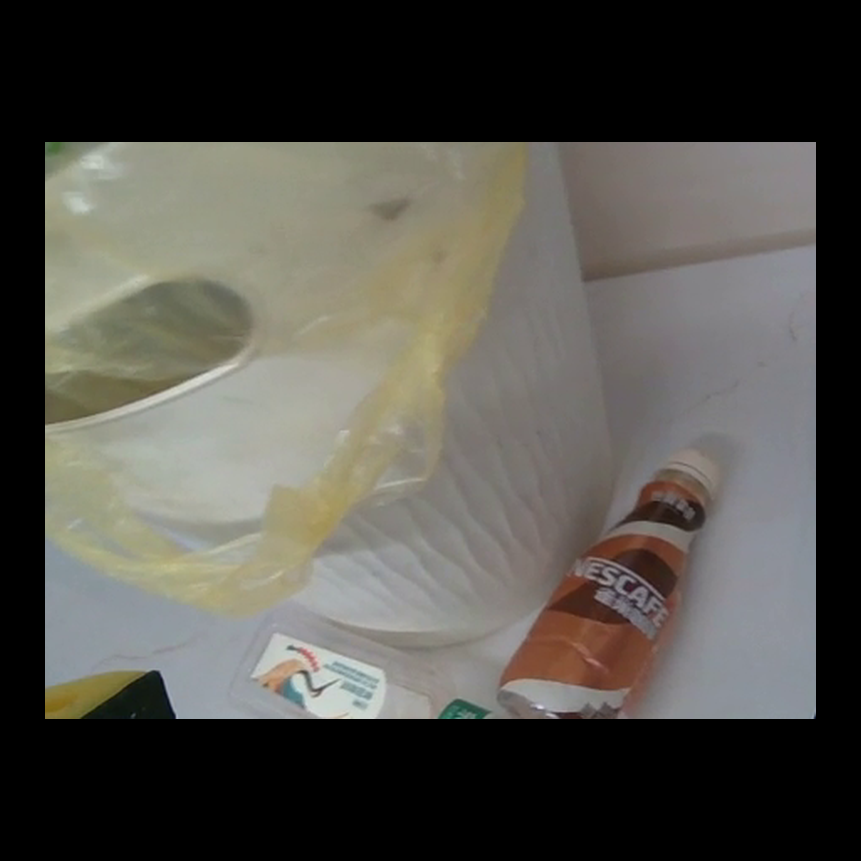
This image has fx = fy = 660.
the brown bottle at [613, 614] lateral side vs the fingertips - right
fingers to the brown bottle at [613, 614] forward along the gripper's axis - 16.4 centimeters
